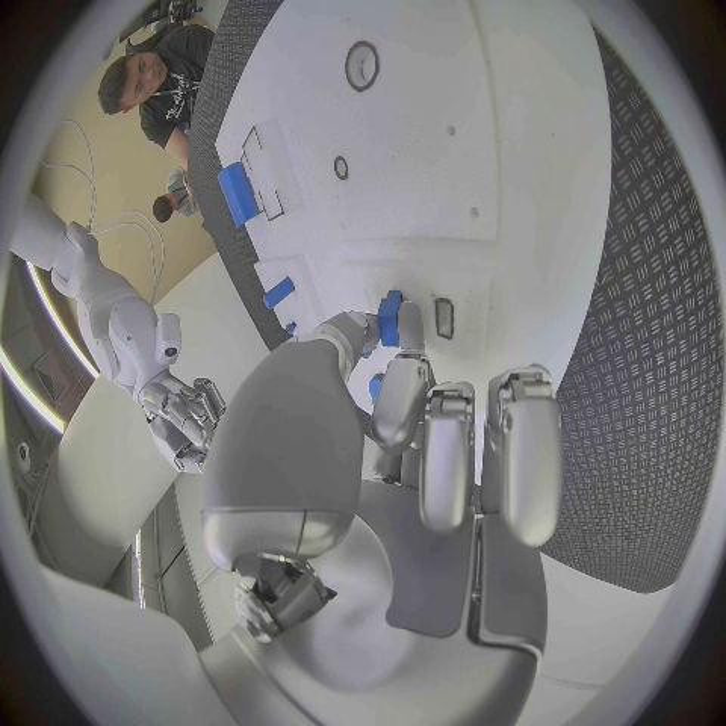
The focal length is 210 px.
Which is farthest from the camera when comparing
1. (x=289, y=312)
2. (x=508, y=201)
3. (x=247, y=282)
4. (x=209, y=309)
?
(x=209, y=309)

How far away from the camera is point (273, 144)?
11.7 cm

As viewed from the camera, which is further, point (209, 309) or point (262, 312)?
point (209, 309)

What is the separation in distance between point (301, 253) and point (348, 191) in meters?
0.097

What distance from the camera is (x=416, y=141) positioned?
70 mm

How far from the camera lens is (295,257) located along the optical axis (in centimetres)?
19.6

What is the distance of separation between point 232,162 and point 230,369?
110.8 cm

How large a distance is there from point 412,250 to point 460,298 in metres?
0.035

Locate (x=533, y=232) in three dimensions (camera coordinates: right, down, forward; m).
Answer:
(0.070, -0.044, 0.062)

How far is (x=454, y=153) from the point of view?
0.210 feet

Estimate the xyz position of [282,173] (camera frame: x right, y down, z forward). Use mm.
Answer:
(-67, -124, 131)

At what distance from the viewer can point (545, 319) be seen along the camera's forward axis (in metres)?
0.076

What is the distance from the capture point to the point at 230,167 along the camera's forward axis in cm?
15.8

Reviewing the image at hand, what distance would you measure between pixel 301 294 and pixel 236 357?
110.6 cm

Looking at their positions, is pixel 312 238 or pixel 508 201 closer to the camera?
pixel 508 201

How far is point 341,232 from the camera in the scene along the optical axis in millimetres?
138

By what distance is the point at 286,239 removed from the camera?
0.196 m

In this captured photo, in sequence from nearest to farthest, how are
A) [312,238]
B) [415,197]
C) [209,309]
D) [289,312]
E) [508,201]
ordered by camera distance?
[508,201], [415,197], [312,238], [289,312], [209,309]

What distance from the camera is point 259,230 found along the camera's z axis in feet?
0.753

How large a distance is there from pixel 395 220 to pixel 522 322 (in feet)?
0.266

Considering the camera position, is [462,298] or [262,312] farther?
[262,312]

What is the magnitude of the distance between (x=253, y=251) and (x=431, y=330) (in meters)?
0.316

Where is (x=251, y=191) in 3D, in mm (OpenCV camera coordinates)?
(-130, -158, 181)
